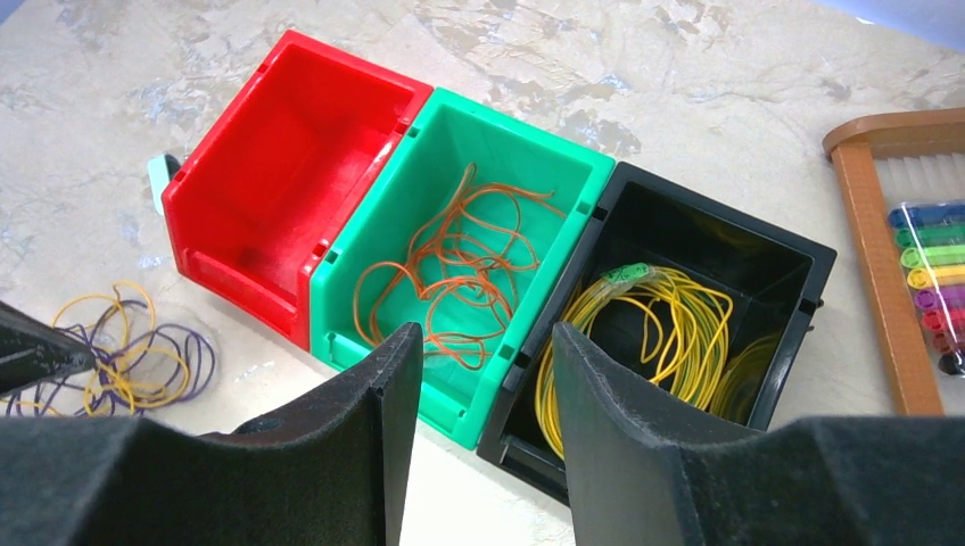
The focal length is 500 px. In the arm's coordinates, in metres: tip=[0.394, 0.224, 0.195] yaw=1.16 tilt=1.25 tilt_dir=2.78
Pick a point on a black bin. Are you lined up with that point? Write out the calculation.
Black bin: pixel (658, 224)
Going straight down, the gripper lands at: (513, 381)
Error right in the image ≈ 0.086 m
Error up in the image ≈ 0.098 m
Image right, in the arm's axes = (cos(yaw), sin(yaw)) = (cos(1.16), sin(1.16)) = (0.399, 0.917)
Image up, in the arm's axes = (-sin(yaw), cos(yaw)) = (-0.917, 0.399)
Move = error right * image right + error up * image up = 0.086 * (0.399, 0.917) + 0.098 * (-0.917, 0.399) = (-0.056, 0.118) m
Target = tip + move = (0.394, 0.224) + (-0.056, 0.118) = (0.338, 0.342) m
Distance to move = sqrt((-0.056)^2 + 0.118^2) = 0.131 m
Lined up (within 0.02 m)? 0.131 >= 0.02, so no
